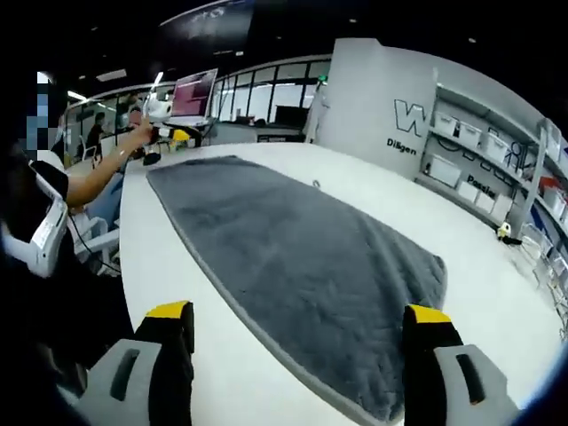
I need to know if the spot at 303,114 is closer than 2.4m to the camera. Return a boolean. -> False
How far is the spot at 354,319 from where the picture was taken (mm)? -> About 170mm.
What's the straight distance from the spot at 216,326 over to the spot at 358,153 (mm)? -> About 2902mm.
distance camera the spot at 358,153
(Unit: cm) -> About 260.3cm.
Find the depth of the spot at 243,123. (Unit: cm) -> About 237.3cm.
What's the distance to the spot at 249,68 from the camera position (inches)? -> About 150.9in.
